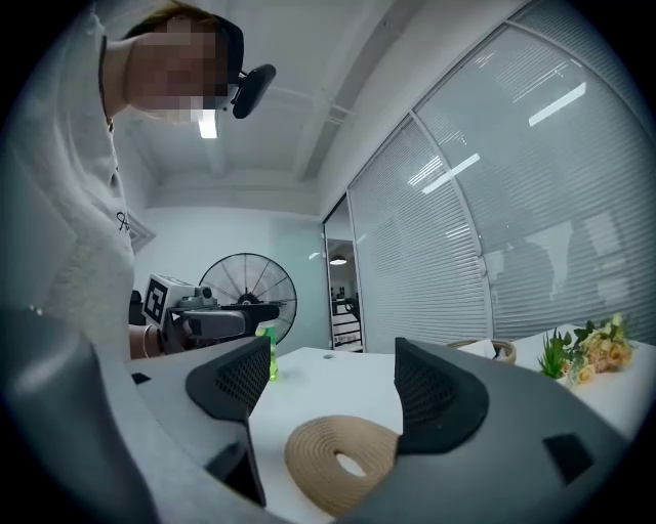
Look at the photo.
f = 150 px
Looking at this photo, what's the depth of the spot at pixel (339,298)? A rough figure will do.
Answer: 229 centimeters
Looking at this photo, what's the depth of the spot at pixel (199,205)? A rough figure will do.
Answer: 189 centimeters
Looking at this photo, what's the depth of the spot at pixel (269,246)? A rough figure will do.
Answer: 215 centimeters
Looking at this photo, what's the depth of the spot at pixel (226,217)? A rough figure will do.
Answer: 201 centimeters
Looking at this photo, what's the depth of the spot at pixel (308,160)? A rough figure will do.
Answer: 231 centimeters
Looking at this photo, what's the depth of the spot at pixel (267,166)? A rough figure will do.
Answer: 244 centimeters
